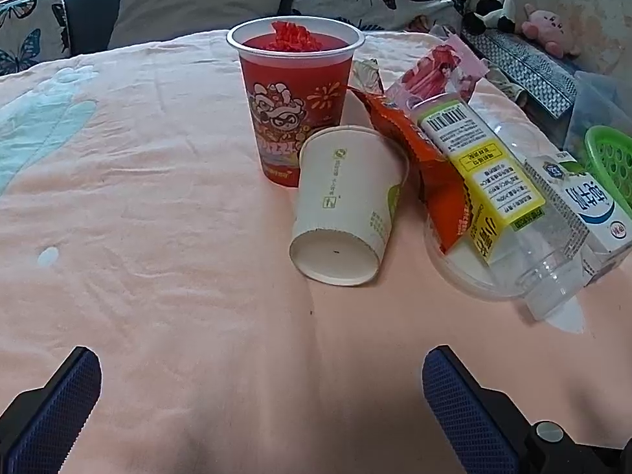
Would pulling the milk carton @ (591,214) to the left bring it closer to the centre of the photo? yes
Suppose a fan blew on the milk carton @ (591,214) from the side that faces away from the centre of the picture. Which way would it get pushed, right or left? left
